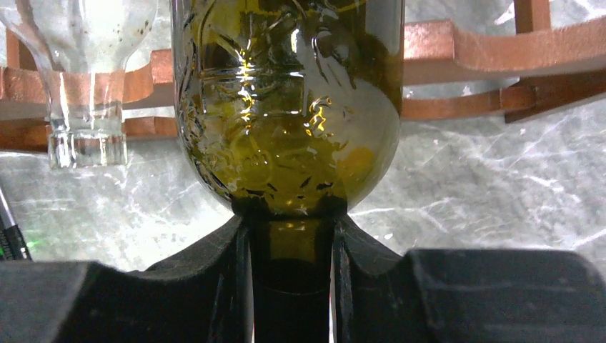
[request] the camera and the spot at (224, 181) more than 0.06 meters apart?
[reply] Yes
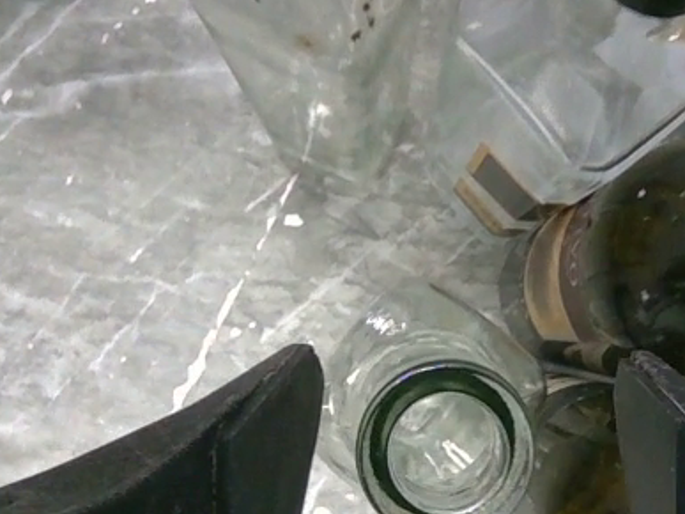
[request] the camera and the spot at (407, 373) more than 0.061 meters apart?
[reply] Yes
